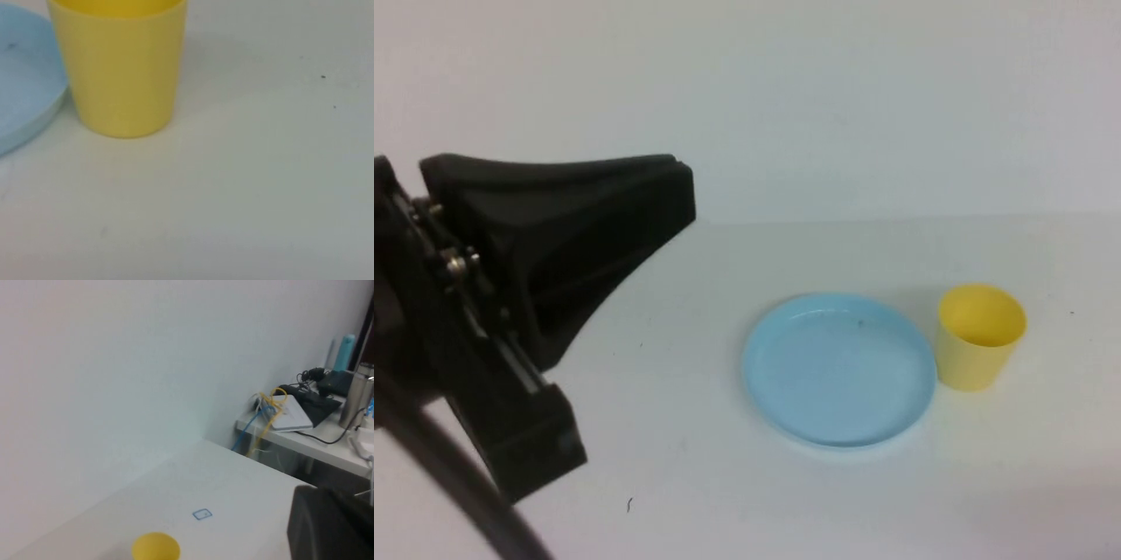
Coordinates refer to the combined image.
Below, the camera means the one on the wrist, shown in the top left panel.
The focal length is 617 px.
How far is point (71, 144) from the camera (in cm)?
36.9
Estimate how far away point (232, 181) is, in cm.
35.5
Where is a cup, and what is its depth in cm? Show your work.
Pixel: (120, 45)
Edge pixels: (60, 47), (182, 47)
Apparent span = 182 − 60 = 122 px
Actual span ≈ 6.8 cm
Distance = focal length × actual span / apparent span = 617 × 6.8 / 122 = 34.4 cm
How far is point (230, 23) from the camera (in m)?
0.489
